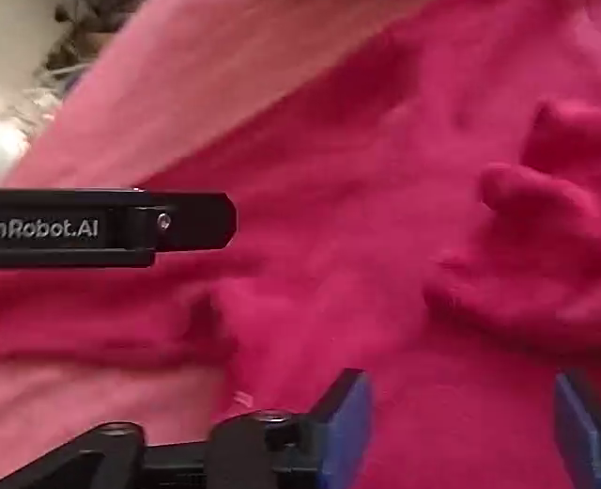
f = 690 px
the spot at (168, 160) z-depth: 43.5 cm
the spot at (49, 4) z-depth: 150.3 cm
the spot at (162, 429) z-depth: 31.0 cm
